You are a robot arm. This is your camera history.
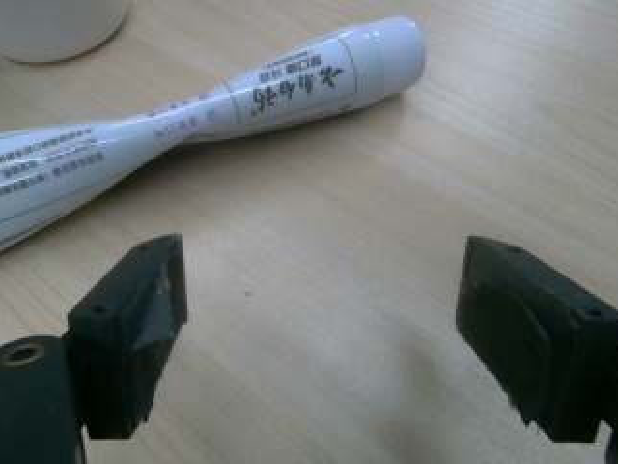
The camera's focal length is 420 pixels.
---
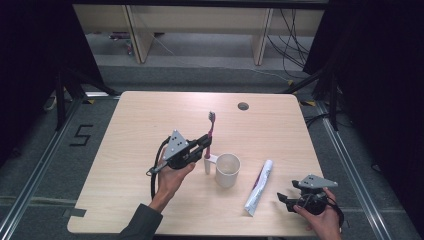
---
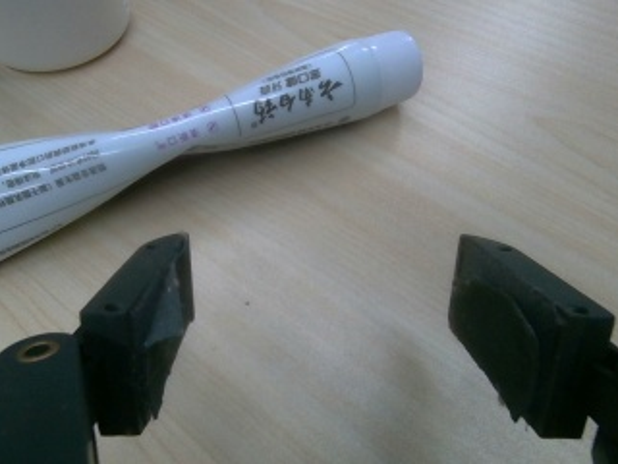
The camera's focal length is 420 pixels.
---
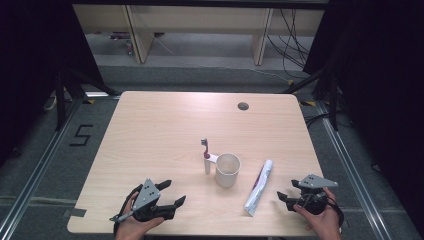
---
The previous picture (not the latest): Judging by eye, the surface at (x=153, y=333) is 0.071 m from the camera.
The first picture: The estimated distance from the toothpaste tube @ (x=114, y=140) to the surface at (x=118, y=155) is 0.005 m.
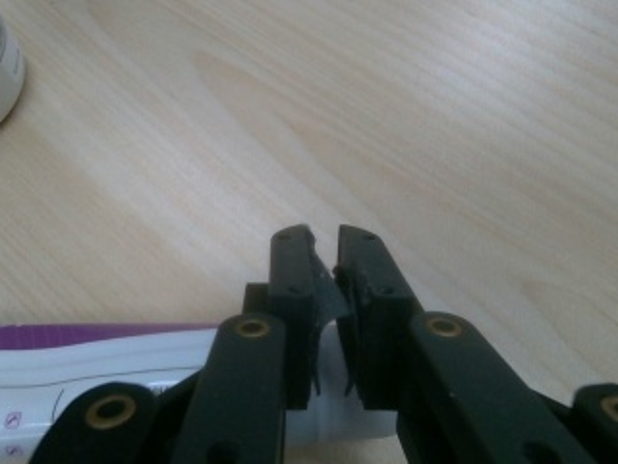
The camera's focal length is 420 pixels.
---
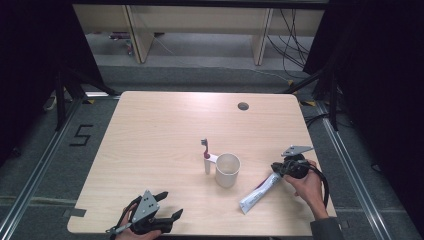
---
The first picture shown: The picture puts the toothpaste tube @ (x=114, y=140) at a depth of 0.123 m.
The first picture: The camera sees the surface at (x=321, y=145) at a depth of 0.162 m.
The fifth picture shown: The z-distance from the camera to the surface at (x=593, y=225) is 0.147 m.
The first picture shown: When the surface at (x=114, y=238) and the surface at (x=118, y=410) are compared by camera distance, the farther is the surface at (x=114, y=238).
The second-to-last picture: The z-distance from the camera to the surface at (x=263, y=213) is 0.142 m.
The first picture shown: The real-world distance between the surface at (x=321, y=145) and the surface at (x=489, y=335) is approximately 0.100 m.
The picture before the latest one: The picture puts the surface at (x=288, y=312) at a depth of 0.075 m.
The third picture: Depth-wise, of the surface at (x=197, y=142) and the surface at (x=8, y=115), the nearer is the surface at (x=197, y=142).
